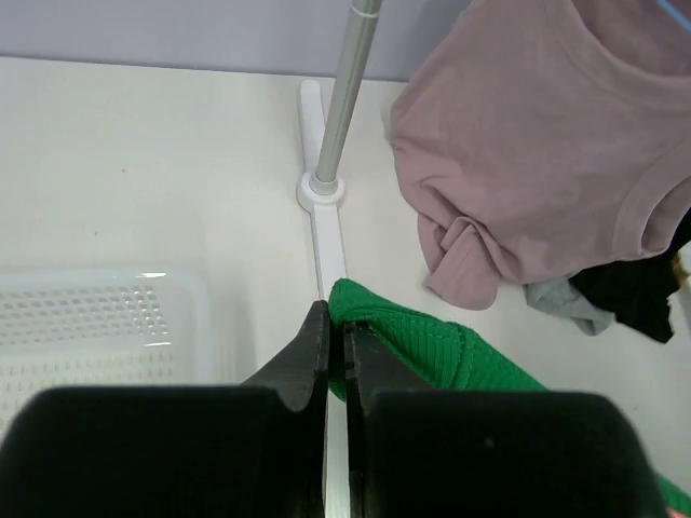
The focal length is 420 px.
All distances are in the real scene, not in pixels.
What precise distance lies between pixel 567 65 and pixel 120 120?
53.0 cm

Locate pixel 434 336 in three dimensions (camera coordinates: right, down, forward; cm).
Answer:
(2.6, 2.2, 12.5)

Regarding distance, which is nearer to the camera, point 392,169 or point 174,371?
point 174,371

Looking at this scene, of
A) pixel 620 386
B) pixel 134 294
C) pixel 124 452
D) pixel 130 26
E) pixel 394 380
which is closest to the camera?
pixel 124 452

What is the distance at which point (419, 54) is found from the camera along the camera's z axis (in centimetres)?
63.0

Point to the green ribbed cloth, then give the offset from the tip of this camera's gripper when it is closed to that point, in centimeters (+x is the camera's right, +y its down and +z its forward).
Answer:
(433, 351), offset (2.7, 0.6, -2.7)

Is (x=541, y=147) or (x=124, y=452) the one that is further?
(x=541, y=147)

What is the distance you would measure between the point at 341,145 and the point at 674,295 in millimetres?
494

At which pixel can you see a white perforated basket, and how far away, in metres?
[97, 324], 0.391 metres

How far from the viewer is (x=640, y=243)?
1.283 feet

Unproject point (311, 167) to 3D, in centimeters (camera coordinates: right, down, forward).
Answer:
(-4.6, -12.4, 54.8)

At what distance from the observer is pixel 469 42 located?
1.521 ft

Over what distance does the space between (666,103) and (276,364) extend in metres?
0.37

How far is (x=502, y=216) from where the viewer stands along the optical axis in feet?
1.55

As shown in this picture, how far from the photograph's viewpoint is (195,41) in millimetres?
575

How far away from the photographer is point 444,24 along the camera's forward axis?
1.929ft

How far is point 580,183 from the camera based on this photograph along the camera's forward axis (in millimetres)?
397

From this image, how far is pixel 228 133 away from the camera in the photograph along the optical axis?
0.57m

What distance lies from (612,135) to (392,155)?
0.29 meters
